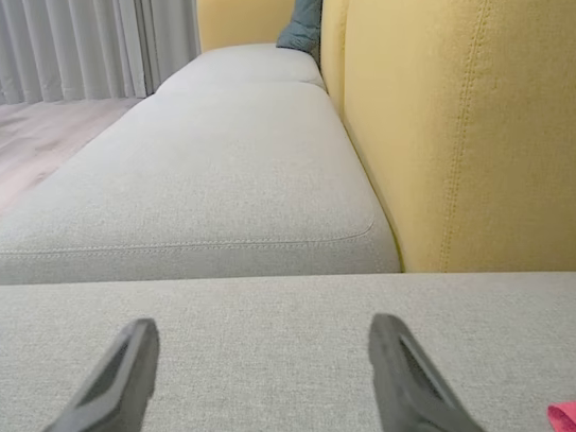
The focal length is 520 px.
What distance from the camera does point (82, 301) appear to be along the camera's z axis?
43.5cm

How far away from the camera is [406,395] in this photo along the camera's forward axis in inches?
3.38

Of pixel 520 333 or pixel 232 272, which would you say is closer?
pixel 520 333

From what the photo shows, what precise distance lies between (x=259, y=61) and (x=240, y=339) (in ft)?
6.159

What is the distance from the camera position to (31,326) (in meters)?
0.392

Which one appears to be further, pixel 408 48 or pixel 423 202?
pixel 408 48

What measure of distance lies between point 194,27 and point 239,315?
11.656ft

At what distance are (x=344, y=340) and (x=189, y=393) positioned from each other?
0.375 feet

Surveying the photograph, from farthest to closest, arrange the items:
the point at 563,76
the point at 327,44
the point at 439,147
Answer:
the point at 327,44 → the point at 439,147 → the point at 563,76

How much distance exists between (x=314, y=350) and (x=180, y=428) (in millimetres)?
107

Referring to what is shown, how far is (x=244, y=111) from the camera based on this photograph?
3.786 feet

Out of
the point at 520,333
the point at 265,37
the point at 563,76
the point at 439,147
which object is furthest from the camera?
the point at 265,37

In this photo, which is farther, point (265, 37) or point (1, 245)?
point (265, 37)

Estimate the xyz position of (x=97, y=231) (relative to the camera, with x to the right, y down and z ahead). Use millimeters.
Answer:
(-241, 20, 651)

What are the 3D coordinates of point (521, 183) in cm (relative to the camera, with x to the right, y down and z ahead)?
(23.1, -3.1, 54.0)

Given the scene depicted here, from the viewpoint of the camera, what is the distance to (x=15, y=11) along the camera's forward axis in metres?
3.579

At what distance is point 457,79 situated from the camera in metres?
0.539

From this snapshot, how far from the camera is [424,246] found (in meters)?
0.624

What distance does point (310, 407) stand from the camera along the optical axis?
292 millimetres

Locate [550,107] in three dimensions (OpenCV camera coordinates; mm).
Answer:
(241, -98, 512)

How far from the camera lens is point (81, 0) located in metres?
3.549

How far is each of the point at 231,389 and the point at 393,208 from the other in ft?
1.568

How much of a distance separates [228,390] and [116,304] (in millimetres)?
166
